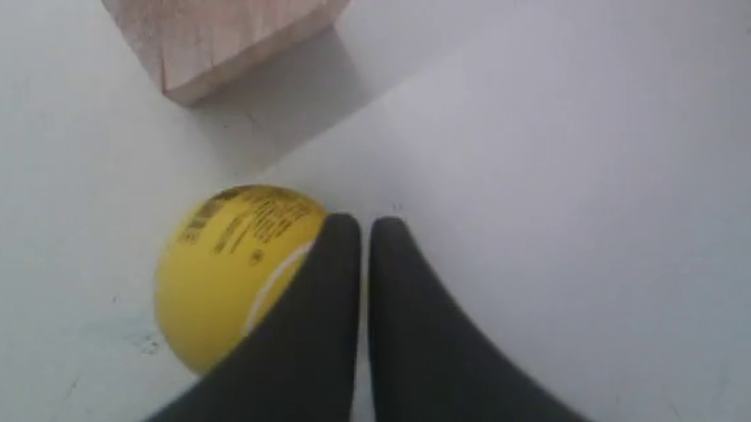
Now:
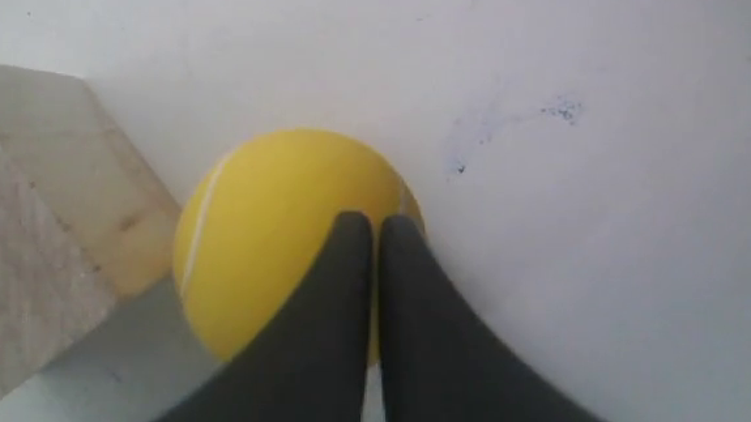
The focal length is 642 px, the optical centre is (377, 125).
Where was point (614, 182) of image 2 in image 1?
[628, 18]
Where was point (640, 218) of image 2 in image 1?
[644, 46]
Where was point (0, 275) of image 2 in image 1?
out of view
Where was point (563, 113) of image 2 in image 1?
out of view
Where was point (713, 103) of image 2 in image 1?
out of view
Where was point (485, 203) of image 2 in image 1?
[540, 20]
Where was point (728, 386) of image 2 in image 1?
[692, 168]
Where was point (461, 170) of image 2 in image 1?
out of view
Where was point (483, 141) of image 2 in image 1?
out of view
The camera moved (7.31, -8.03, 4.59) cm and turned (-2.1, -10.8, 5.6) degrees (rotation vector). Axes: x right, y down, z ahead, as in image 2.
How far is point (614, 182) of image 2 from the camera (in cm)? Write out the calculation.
Match in image 1: (628, 18)
Lens distortion: small
Corrected for the turn = (628, 18) rotated by (2.1, 10.8, -5.6) degrees = (768, -51)
Parallax in y = -51 - 182 = -233 px
Pixels from centre = -51 - 125 = -176 px
Depth = (focal length · move down - pixels from centre · move ahead) / parallax = (642 · (-8.03) - (-176) · 4.59) / (-233) = (-5155.26 - (-807.84)) / (-233) = -4347.42 / (-233) = 18.7 cm
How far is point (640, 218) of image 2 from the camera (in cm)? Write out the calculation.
Match in image 1: (644, 46)
Lens distortion: small
Corrected for the turn = (644, 46) rotated by (2.1, 10.8, -5.6) degrees = (790, -23)
Parallax in y = -23 - 218 = -241 px
Pixels from centre = -23 - 125 = -148 px
Depth = (focal length · move down - pixels from centre · move ahead) / parallax = (642 · (-8.03) - (-148) · 4.59) / (-241) = (-5155.26 - (-679.32)) / (-241) = -4475.94 / (-241) = 18.6 cm
